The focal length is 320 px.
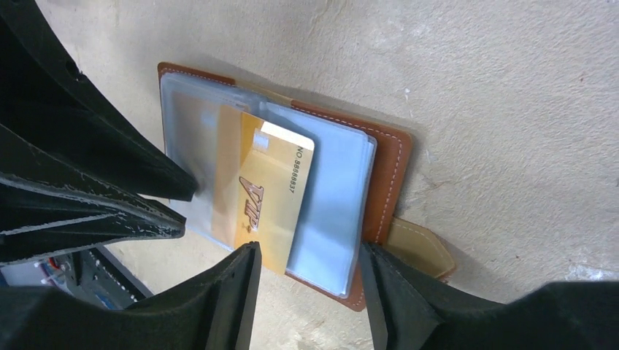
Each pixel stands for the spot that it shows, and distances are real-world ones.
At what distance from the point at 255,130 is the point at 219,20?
0.214ft

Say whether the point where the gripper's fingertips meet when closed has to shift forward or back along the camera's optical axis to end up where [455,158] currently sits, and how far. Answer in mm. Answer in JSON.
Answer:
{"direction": "back", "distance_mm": 23}

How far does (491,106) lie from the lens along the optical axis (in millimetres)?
112

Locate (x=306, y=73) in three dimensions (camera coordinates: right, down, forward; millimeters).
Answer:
(-4, -50, 148)

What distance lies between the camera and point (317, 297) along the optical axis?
195 millimetres

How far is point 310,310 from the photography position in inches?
7.98

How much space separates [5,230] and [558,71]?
0.21 m

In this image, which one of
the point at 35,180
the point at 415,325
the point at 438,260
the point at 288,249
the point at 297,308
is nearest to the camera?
the point at 415,325

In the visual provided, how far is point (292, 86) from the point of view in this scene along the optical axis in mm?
155

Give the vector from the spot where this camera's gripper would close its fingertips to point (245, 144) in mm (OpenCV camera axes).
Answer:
(-33, -44, 12)

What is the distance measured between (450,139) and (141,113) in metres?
0.22

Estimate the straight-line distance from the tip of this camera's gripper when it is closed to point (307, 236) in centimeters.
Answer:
1.7

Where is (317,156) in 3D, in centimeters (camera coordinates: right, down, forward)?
(0.1, -1.1, 14.5)

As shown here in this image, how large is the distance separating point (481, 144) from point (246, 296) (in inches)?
4.02

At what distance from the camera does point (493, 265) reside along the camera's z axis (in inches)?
5.10

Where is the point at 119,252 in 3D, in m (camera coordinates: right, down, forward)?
(-0.213, 0.079, 0.341)

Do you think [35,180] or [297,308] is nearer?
[35,180]

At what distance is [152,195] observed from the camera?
0.18m

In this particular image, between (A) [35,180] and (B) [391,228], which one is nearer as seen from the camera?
(A) [35,180]

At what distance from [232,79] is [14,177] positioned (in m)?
0.10

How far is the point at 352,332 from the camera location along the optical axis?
0.19m

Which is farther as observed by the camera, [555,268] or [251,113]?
[251,113]

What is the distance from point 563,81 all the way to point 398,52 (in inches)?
2.19

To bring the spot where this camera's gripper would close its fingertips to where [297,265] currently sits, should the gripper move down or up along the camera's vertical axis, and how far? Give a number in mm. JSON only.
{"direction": "down", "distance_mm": 21}

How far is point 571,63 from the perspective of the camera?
9.7 centimetres

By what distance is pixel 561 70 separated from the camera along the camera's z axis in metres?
0.10

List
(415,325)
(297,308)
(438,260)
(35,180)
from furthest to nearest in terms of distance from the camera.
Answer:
(297,308), (438,260), (35,180), (415,325)
